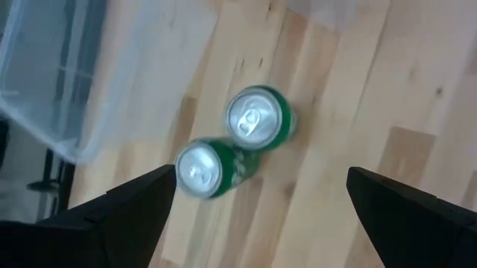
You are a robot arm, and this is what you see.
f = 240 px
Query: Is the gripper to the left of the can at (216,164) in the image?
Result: no
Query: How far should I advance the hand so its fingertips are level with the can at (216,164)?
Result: approximately 109 mm
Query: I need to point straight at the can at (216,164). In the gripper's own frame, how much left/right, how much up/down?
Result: 33 mm left / 48 mm down
